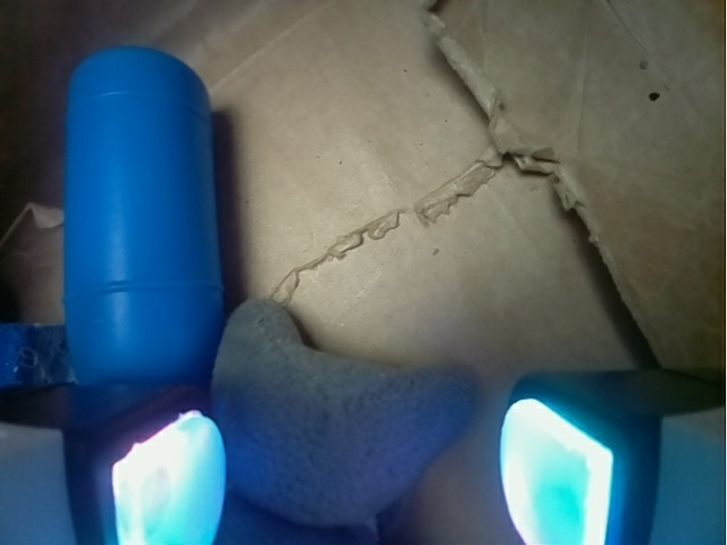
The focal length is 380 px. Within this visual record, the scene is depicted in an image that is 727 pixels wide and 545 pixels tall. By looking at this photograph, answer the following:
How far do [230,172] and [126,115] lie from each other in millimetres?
30

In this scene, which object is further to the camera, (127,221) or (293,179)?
(293,179)

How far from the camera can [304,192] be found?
0.098 meters

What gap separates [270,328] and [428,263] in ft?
0.136

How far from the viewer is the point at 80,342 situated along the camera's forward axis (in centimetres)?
7.4

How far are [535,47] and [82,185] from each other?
112 millimetres

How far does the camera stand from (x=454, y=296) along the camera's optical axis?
92 millimetres

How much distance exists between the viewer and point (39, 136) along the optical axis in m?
0.103

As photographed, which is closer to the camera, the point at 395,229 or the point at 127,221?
the point at 127,221

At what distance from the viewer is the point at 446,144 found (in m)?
0.094

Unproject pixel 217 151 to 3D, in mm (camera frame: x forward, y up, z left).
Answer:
(102, 35, 35)

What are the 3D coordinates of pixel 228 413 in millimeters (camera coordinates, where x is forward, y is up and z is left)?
(76, -28, 24)

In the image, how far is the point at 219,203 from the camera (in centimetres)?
10.1

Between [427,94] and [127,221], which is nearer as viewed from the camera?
[127,221]

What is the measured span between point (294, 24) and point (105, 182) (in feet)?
0.221

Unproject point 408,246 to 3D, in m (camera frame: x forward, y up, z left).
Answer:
(0.094, 0.008, -0.016)

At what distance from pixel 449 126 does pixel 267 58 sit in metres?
0.054

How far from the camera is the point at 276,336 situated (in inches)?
3.12

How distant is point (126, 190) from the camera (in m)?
0.075

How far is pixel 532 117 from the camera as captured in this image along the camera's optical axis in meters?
0.089

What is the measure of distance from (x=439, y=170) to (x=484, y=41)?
3.4 centimetres
